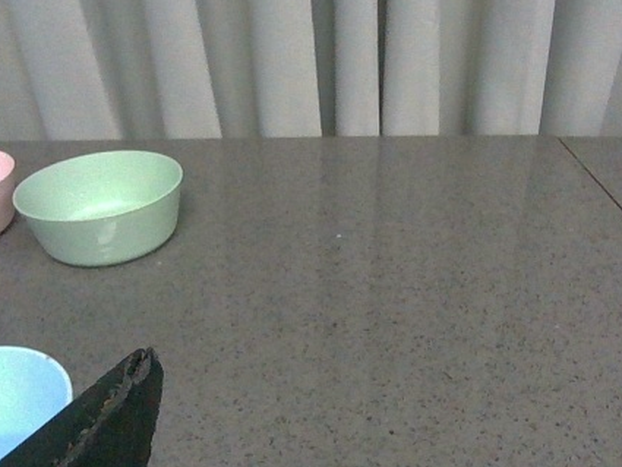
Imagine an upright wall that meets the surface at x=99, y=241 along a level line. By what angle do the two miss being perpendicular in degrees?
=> 76 deg.
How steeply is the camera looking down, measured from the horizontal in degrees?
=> 30 deg.
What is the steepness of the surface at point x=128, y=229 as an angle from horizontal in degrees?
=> 76 deg.
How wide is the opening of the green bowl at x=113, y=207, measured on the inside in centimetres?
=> 12 cm.
